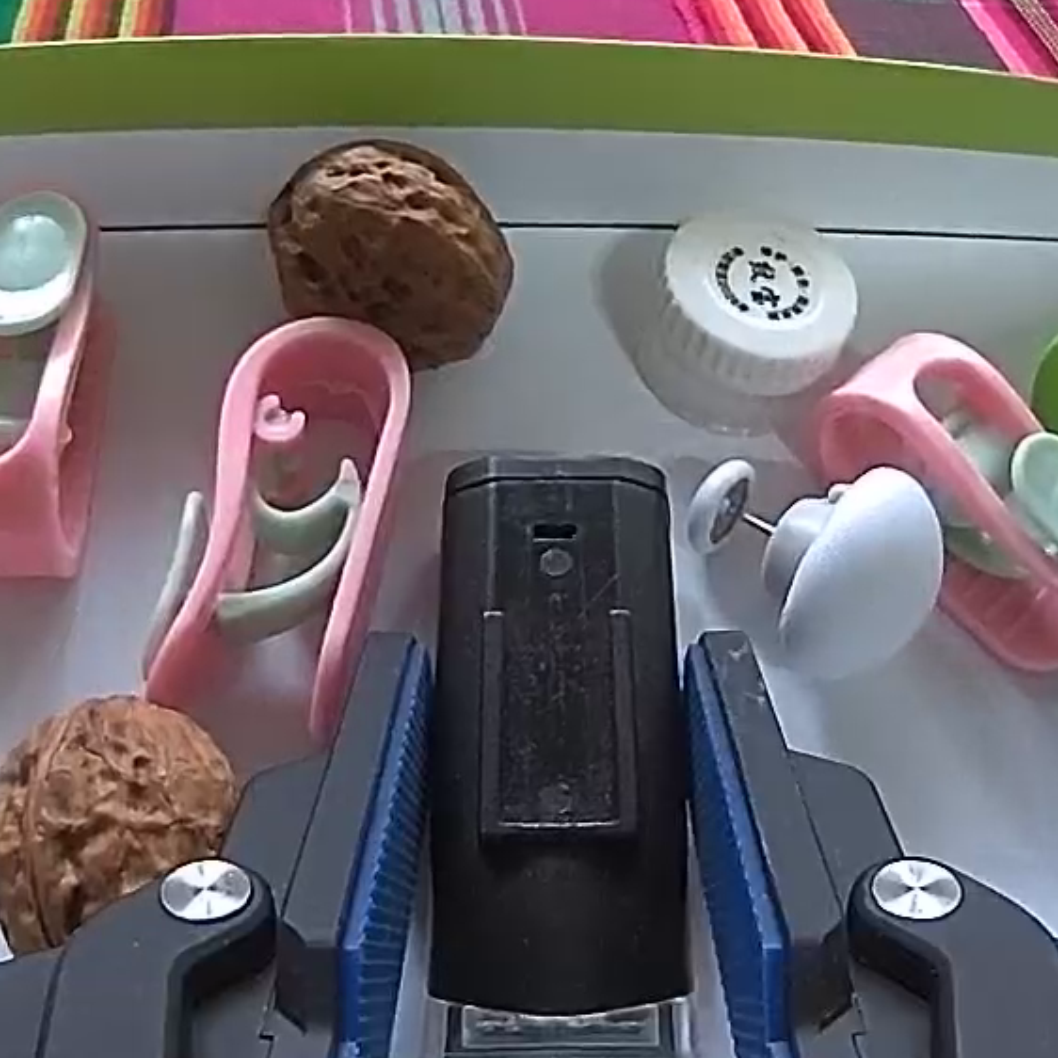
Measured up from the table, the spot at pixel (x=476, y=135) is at 2.0 centimetres.
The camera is 12.8 centimetres above the table.
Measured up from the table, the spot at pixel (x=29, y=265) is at 2.3 centimetres.
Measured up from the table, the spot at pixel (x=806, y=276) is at 1.9 centimetres.
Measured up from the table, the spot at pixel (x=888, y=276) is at 0.0 centimetres.
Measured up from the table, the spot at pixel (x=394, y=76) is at 2.9 centimetres.
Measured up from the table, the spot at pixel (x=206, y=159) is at 1.6 centimetres.
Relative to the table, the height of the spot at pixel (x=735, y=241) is 1.9 centimetres.
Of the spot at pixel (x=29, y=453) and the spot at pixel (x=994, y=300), the spot at pixel (x=29, y=453) is higher.
